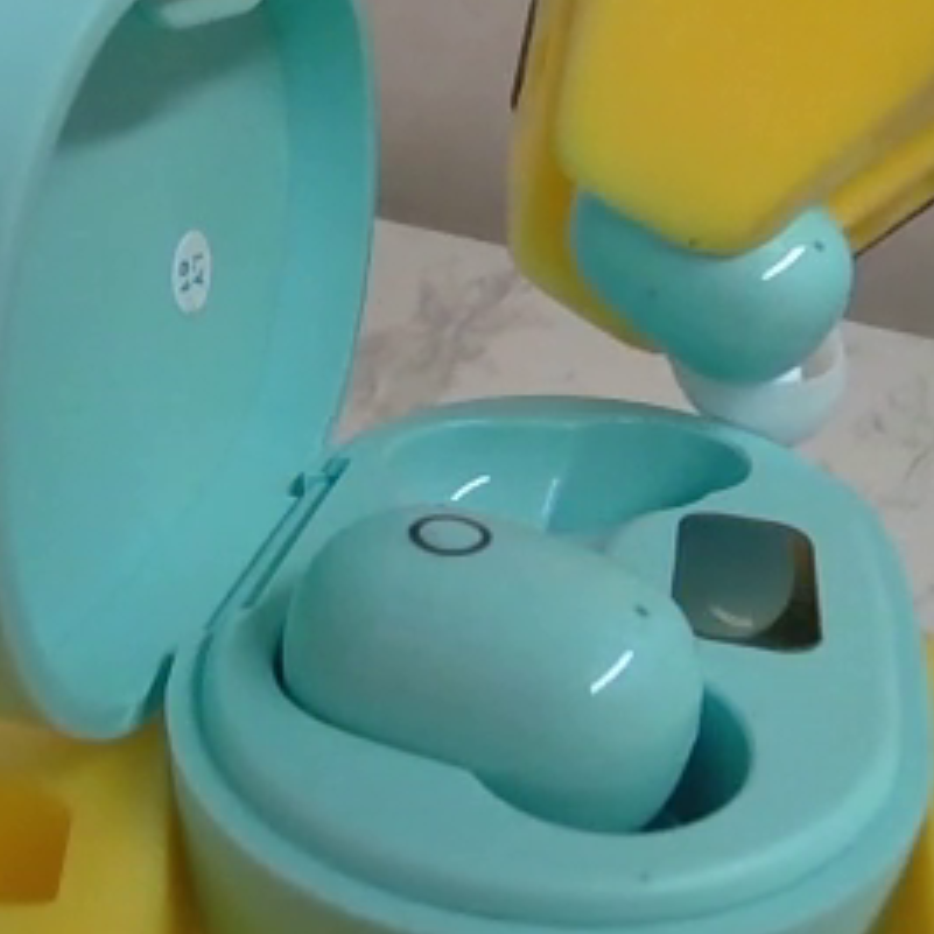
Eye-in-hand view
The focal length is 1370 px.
Of the pair the empty socket and the mint-teal rounded plastic charging case, the one farther out is the empty socket.
The width across the glossy mint-teal pebble-shaped seated earbud near (480,676) works out to 0.012 m.
The segment joining the mint-teal rounded plastic charging case near (550,918) and the held earbud near (732,295) has a length of 0.046 m.
The object referred to as the glossy mint-teal pebble-shaped seated earbud near (480,676) is roughly 0.020 m long.
